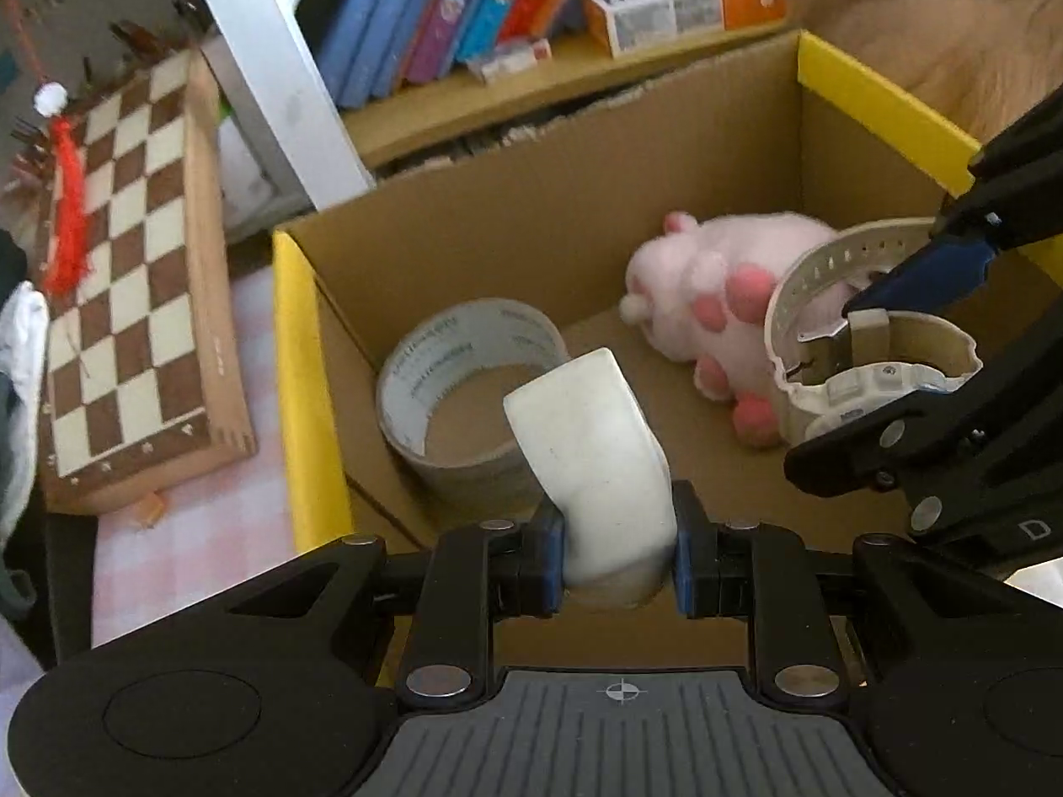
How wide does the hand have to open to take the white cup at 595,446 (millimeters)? 25 millimeters
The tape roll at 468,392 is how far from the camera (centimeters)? 28.9 centimeters
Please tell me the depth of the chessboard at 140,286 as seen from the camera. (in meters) 0.263 meters
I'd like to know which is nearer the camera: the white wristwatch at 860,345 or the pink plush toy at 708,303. the white wristwatch
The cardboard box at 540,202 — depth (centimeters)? 24.8 centimeters
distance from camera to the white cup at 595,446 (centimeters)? 12.6 centimeters
